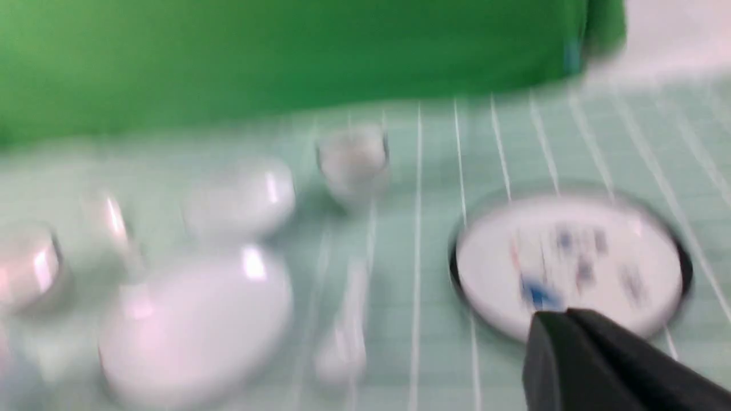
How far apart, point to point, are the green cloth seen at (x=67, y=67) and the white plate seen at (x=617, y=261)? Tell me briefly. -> Estimated: 29.0 inches.
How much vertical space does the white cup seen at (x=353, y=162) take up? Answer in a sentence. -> It stands 2.0 inches high.
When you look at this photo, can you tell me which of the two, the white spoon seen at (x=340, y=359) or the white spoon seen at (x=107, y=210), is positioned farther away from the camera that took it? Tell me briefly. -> The white spoon seen at (x=107, y=210).
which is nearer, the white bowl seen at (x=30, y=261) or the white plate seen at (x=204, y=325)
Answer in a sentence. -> The white plate is nearer the lens.
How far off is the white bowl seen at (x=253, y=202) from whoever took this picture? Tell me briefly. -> Approximately 22.4 inches.
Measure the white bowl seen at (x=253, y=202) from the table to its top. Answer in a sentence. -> I'd say 0.6 inches.
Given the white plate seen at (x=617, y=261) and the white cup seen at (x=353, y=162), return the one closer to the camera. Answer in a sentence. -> The white plate is closest.
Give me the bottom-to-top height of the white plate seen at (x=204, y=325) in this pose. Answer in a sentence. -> Its top is 0.7 inches up.
